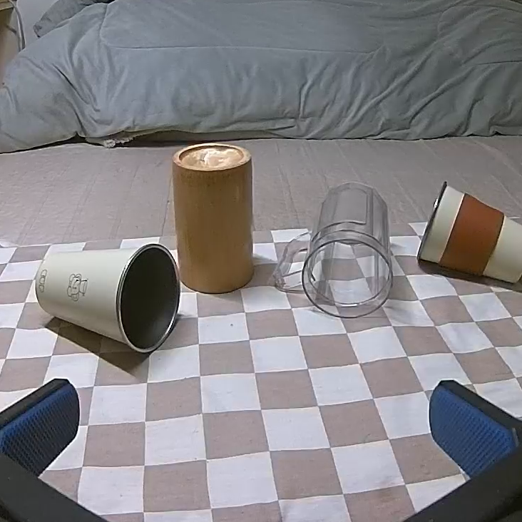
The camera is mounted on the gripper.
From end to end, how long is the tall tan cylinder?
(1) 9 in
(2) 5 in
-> 2
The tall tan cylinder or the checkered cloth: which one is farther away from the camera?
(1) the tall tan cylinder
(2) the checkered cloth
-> 1
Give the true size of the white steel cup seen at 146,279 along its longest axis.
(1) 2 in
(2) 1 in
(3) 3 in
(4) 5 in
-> 4
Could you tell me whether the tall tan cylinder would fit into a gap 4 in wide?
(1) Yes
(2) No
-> 1
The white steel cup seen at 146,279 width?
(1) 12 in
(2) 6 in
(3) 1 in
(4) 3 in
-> 4
